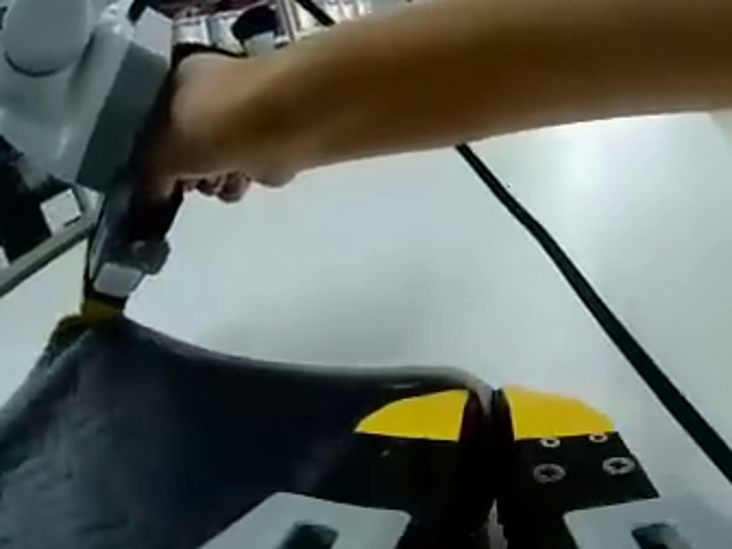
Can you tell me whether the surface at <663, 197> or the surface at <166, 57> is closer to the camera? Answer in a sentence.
Out of the surface at <663, 197> and the surface at <166, 57>, closest to the camera is the surface at <166, 57>.
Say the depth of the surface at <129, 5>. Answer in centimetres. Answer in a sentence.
From the viewpoint of this photo, the surface at <129, 5> is 14.7cm away.
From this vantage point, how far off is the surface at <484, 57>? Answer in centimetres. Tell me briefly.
The surface at <484, 57> appears at a camera distance of 11.4cm.
